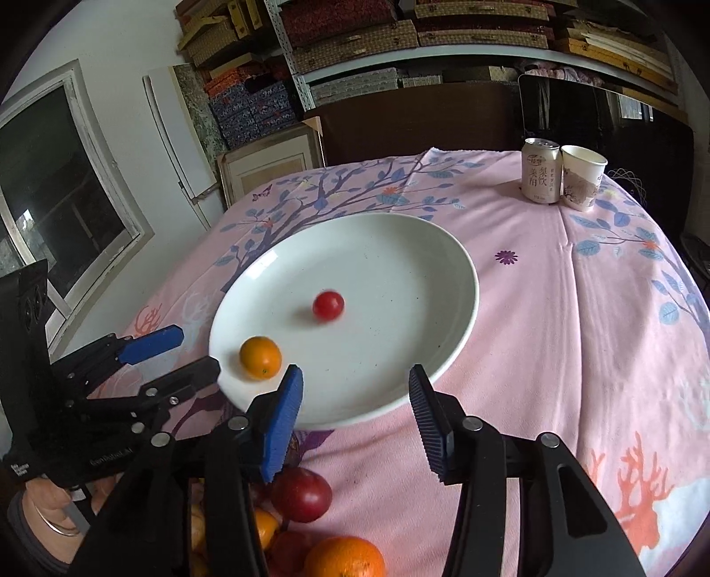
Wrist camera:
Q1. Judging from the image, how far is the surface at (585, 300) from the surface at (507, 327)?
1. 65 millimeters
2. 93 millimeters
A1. 2.

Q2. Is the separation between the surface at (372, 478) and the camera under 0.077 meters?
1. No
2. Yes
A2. 1.

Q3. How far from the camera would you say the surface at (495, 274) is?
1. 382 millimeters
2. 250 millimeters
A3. 2.

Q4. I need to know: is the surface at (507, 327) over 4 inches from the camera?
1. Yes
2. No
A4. 1.

